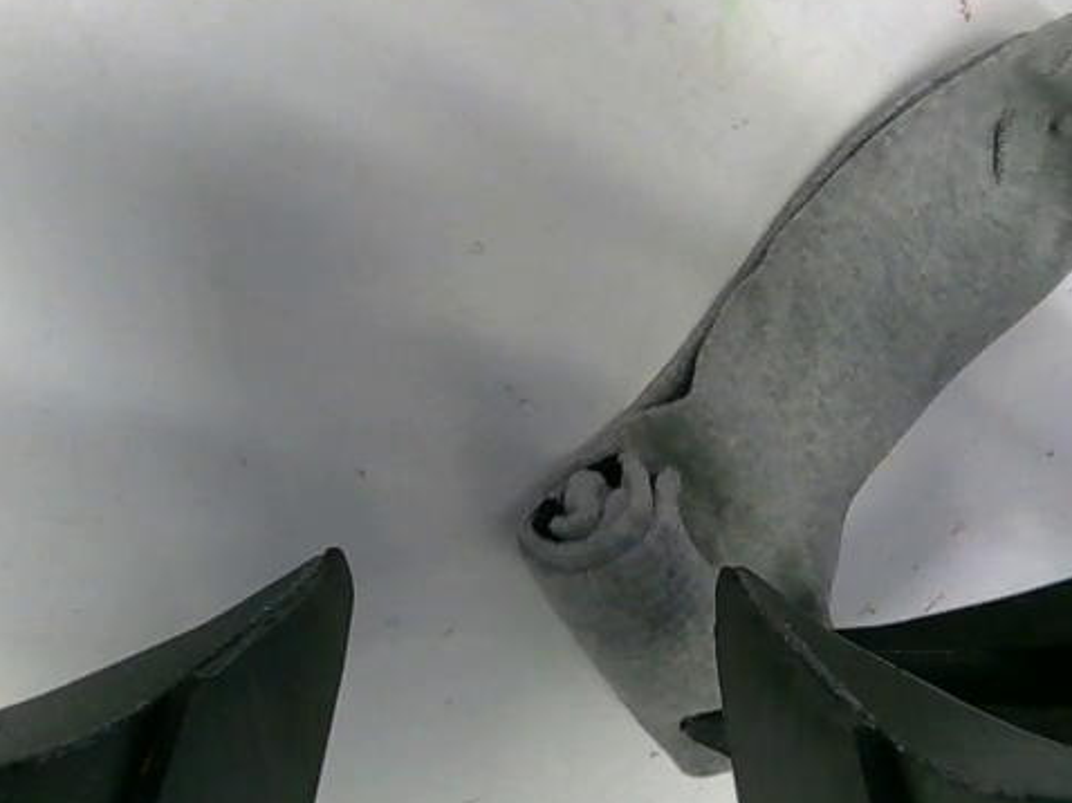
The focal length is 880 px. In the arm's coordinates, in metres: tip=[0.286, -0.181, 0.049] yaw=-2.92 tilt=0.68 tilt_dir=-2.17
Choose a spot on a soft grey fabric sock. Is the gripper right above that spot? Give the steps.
Soft grey fabric sock: at (839, 360)
Going straight down, the gripper lands at: (440, 489)
Gap right in the image ≈ 0.103 m
Gap up in the image ≈ 0.015 m
Image right, in the arm's axes = (cos(yaw), sin(yaw)) = (cos(-2.92), sin(-2.92)) = (-0.976, -0.220)
Image up, in the arm's axes = (-sin(yaw), cos(yaw)) = (0.220, -0.976)
Move = gap right × image right + gap up × image up = 0.103 × (-0.976, -0.220) + 0.015 × (0.220, -0.976) = (-0.097, -0.037) m
Target = tip + move = (0.286, -0.181) + (-0.097, -0.037) = (0.189, -0.218) m
Distance to move = √((-0.097)² + (-0.037)²) = 0.104 m
Lined up (within 0.02 m)? 0.104 ≥ 0.02, so no
